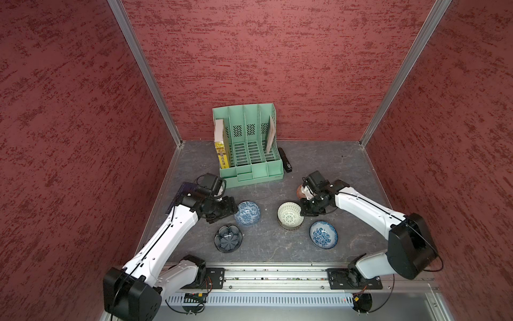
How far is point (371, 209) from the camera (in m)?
0.512
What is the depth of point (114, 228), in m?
0.732
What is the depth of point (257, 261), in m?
0.801
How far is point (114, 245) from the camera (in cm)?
74.4
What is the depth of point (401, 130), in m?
0.943
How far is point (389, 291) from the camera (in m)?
0.728
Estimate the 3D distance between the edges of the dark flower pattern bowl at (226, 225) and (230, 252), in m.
0.108
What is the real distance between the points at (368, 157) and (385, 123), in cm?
24.6
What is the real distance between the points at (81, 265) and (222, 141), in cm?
62.2
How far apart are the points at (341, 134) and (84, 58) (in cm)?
124.4
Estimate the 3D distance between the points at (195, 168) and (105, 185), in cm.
44.7
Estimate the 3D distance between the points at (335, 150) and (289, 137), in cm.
30.0
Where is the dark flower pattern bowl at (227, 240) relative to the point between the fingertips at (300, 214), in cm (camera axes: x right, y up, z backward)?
-31.9, -10.7, 1.1
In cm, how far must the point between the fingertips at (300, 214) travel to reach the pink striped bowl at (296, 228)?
6.2
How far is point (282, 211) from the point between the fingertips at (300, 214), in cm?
8.2
